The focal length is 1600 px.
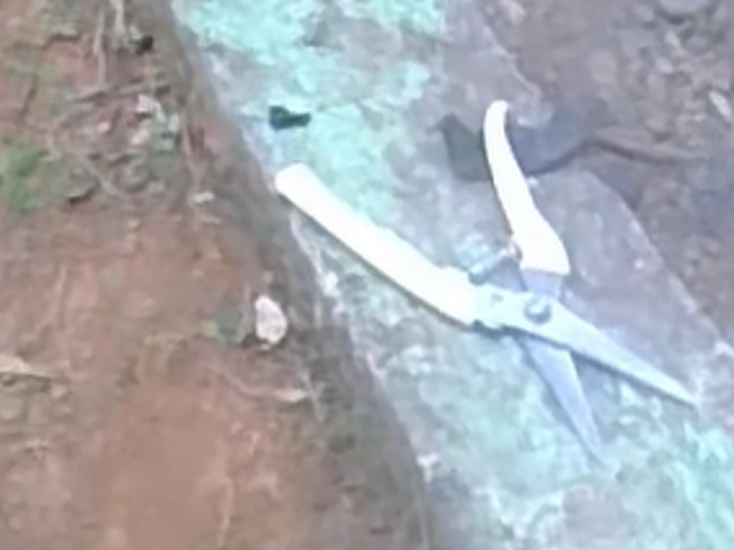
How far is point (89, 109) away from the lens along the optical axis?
76.7 centimetres

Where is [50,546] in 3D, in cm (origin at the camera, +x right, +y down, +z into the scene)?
(-12.3, 10.5, 62.0)

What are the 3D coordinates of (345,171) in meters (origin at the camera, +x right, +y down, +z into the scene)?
(-0.010, -0.045, 0.702)

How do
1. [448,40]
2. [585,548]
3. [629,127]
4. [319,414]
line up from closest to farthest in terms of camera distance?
[585,548] → [319,414] → [448,40] → [629,127]

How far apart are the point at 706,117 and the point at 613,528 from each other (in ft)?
2.669

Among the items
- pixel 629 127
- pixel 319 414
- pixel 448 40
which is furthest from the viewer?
pixel 629 127

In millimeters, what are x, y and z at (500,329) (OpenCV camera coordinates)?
(53, 22, 650)

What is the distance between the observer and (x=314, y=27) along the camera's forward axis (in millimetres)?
759

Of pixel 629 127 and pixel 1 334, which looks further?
pixel 629 127

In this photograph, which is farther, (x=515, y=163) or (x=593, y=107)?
(x=593, y=107)

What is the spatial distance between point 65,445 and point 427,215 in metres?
0.181

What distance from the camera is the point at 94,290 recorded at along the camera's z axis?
70.4 cm

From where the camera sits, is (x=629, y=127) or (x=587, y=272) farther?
(x=629, y=127)

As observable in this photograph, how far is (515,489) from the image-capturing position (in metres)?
0.604

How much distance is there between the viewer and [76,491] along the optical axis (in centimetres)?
63.5

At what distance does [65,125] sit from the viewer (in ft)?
2.497

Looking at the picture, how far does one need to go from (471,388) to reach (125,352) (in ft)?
0.498

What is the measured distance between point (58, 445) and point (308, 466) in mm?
102

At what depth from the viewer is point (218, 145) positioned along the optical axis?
730mm

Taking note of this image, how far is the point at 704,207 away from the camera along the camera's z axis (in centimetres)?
130.5

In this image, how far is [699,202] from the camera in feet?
4.290

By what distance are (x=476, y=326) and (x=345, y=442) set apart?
7.1 centimetres
